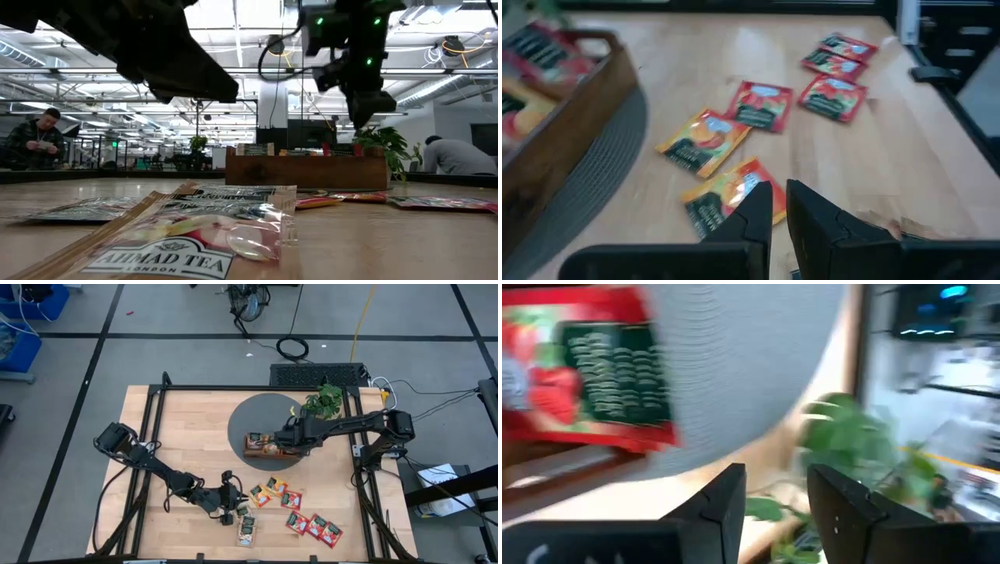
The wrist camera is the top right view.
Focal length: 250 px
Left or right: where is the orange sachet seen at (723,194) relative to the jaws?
left

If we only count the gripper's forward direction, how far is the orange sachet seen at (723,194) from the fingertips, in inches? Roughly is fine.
3

